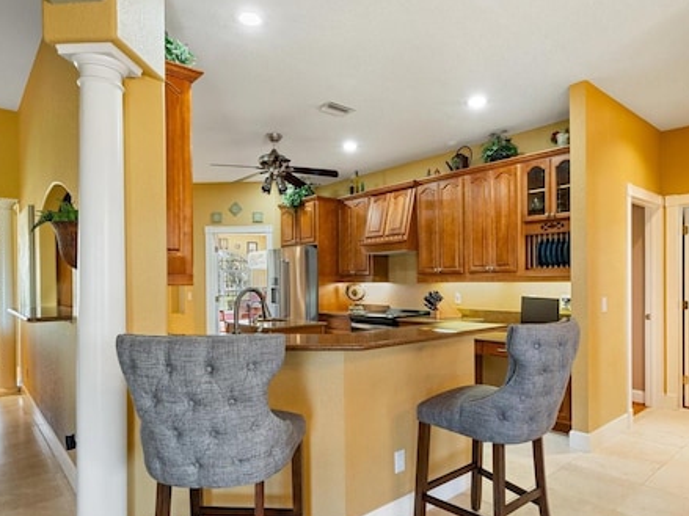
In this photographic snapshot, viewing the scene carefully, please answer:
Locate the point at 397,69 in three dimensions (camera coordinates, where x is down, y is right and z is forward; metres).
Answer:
(-1.33, 0.39, 3.30)

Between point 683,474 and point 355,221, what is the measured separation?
4385mm

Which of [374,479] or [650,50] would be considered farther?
[650,50]

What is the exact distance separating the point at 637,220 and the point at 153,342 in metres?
4.77

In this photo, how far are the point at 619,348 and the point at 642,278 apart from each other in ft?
4.04

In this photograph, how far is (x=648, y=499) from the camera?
8.27 ft

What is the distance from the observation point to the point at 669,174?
4336 millimetres

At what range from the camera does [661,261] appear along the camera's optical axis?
432 cm

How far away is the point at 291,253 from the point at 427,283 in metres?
2.01

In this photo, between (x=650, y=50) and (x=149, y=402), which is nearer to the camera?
(x=149, y=402)

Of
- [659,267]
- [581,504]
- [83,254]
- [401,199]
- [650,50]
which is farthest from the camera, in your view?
[401,199]

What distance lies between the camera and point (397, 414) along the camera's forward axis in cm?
233

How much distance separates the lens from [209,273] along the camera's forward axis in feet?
23.6

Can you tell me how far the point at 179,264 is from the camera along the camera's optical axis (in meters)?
2.44

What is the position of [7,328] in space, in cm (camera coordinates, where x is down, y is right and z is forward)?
(80, -373, 520)

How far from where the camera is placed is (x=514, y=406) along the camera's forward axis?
73.5 inches

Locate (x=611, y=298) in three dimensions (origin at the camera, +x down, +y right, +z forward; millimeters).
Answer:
(339, 2192, 3573)

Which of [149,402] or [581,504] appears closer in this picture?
[149,402]

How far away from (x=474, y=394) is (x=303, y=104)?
288 cm

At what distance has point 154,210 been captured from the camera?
2.19 meters

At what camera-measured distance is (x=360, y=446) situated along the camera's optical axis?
218cm

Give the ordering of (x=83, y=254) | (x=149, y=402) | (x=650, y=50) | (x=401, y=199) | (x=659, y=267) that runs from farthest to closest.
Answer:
1. (x=401, y=199)
2. (x=659, y=267)
3. (x=650, y=50)
4. (x=83, y=254)
5. (x=149, y=402)

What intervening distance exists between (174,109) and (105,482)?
1.85 m
